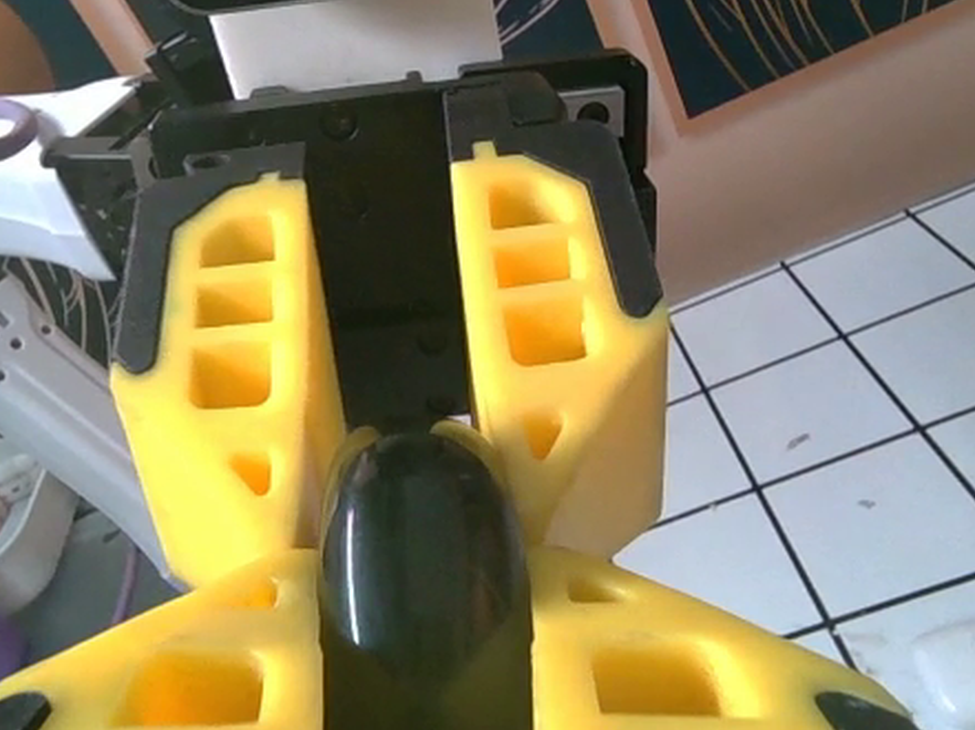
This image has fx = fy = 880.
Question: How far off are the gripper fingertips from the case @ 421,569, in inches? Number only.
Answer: 0.9

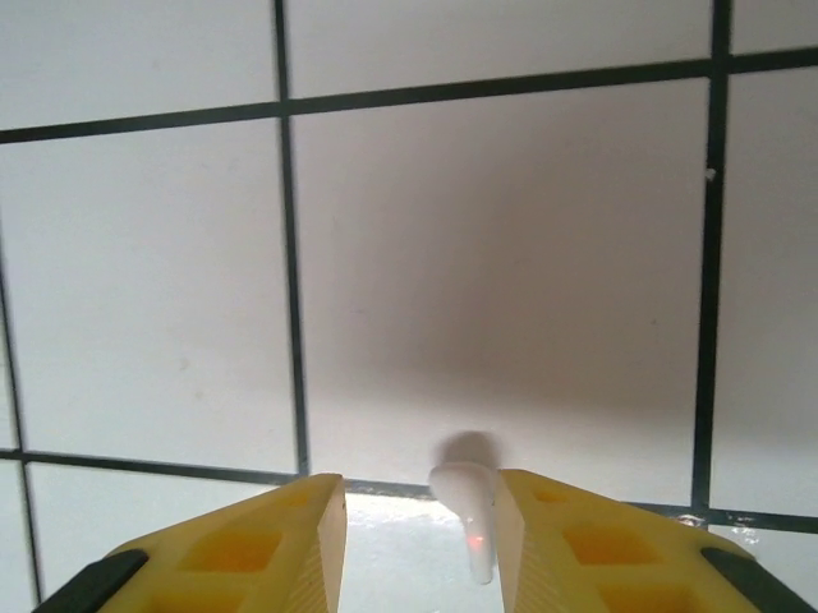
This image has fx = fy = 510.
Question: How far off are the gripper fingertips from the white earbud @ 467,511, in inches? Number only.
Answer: 1.5

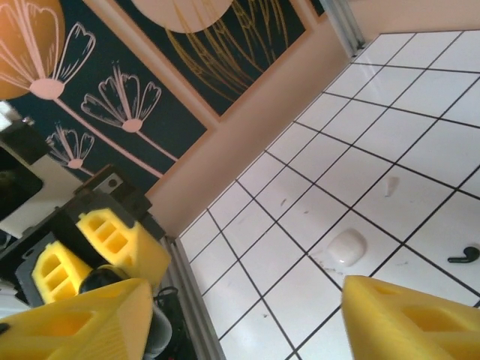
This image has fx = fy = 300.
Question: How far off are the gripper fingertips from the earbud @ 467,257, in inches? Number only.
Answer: 13.9

